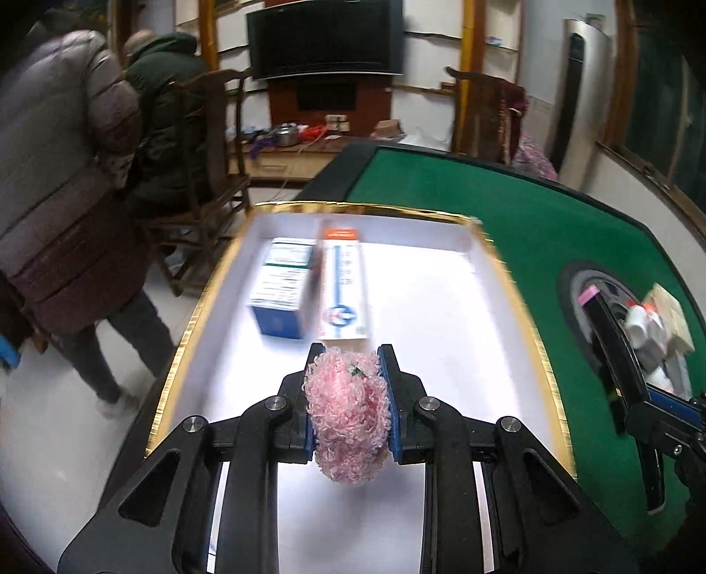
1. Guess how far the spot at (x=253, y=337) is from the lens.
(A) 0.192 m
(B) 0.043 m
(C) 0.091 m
(A)
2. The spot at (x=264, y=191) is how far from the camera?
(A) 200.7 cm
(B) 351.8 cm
(A)
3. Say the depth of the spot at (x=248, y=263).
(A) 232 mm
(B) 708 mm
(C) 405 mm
(A)
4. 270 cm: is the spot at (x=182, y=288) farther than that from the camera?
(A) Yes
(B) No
(B)
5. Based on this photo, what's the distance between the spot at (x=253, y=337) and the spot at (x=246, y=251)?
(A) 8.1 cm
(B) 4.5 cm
(A)
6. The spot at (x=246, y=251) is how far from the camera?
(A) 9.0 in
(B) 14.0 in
(A)
